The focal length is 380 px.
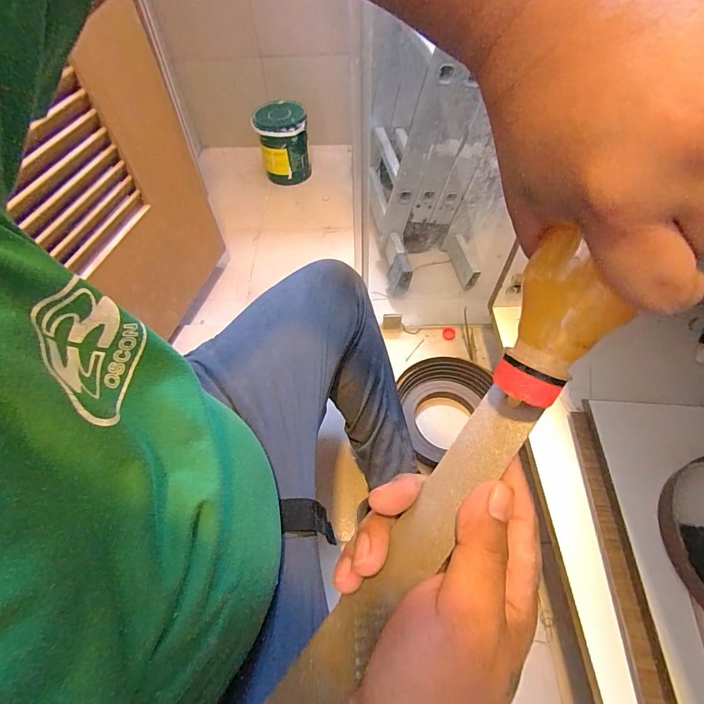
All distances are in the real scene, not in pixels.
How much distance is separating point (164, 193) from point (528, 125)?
36.29 inches

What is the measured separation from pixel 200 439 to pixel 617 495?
1.968ft

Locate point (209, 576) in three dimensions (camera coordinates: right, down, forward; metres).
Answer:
(-0.099, 0.155, 0.266)

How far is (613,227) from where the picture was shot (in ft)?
0.418

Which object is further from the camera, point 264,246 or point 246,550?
point 264,246

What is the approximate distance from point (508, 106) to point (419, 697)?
0.226 m

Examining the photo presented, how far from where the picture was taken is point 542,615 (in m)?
0.643

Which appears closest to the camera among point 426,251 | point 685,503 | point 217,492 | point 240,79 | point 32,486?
point 32,486

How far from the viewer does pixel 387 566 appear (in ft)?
0.633

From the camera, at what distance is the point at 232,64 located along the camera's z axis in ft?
4.419

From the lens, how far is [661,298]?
0.137 meters

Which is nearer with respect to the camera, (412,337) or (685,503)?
(685,503)

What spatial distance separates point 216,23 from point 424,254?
105.9 cm

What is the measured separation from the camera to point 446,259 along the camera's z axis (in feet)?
3.800

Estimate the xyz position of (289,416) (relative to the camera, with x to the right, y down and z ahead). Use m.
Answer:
(-0.076, 0.077, 0.465)

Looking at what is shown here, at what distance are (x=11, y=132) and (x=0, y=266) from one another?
7.8 centimetres

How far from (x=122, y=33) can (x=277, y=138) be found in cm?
62.7

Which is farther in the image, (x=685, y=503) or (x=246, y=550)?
(x=685, y=503)

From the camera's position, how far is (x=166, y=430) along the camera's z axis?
0.276m

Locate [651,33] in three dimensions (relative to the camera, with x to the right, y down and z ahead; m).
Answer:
(0.085, -0.091, 0.109)

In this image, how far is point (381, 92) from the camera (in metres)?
1.273

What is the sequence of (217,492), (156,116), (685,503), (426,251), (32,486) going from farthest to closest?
1. (426,251)
2. (156,116)
3. (685,503)
4. (217,492)
5. (32,486)

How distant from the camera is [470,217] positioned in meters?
1.056
